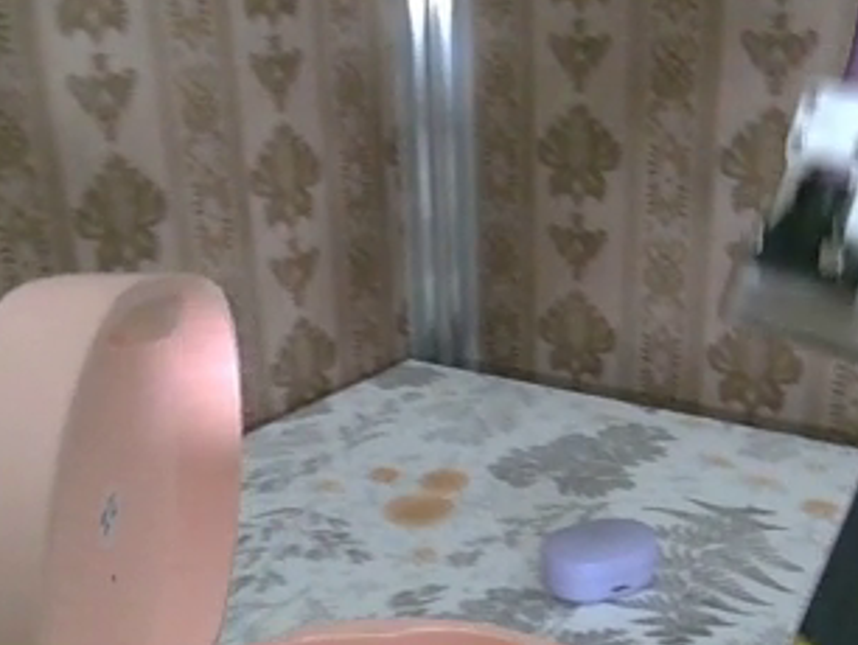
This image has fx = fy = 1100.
- Is the purple case at pixel column 604, row 559 positioned on the right or on the left of the lid, as seen in the image?
- right
- Is the purple case at pixel column 604, row 559 too wide to grasp if the fingers open to 94 mm? Return a boolean.
- false
- Would you say the purple case at pixel column 604, row 559 is closer to the viewer than the lid, or farther from the viewer?
- farther
